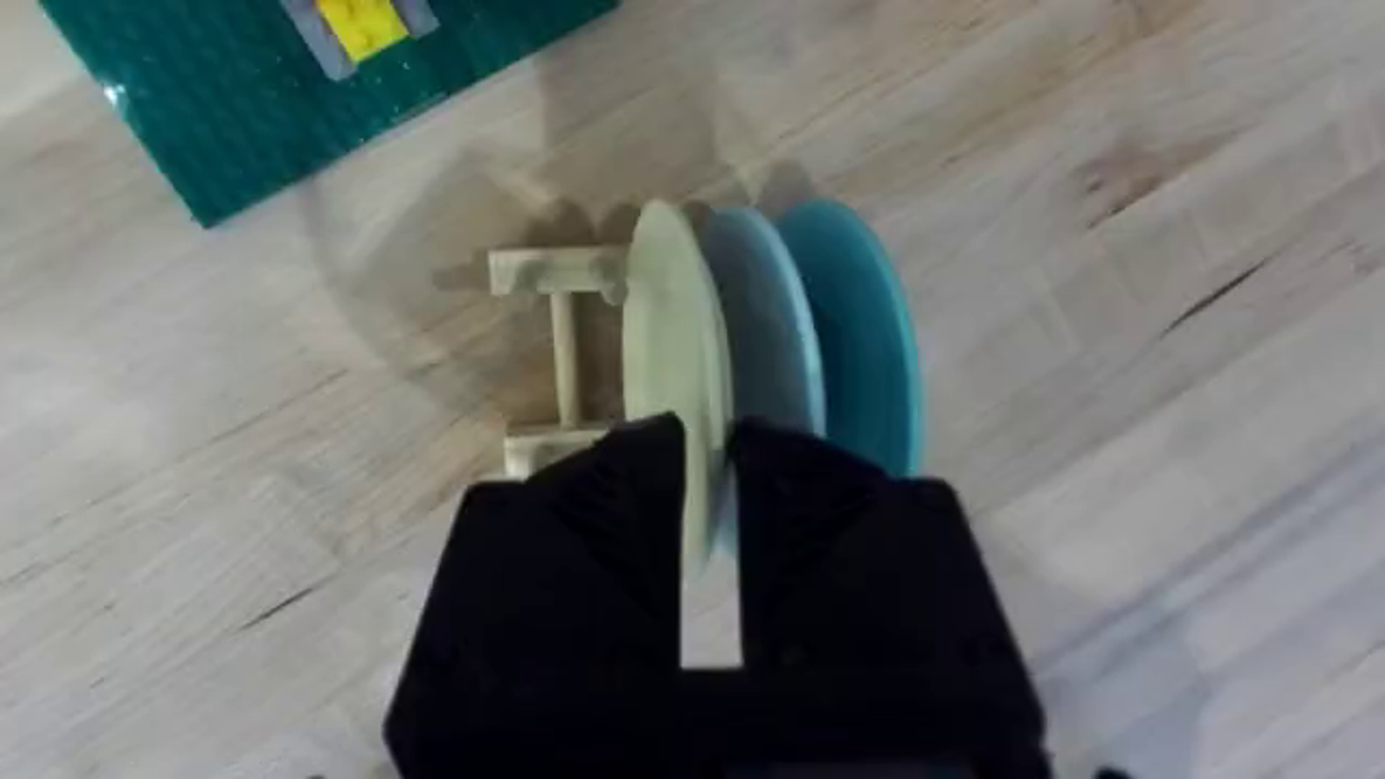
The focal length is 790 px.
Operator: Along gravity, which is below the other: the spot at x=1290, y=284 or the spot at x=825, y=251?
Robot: The spot at x=1290, y=284
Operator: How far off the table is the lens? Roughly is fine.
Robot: 0.30 meters
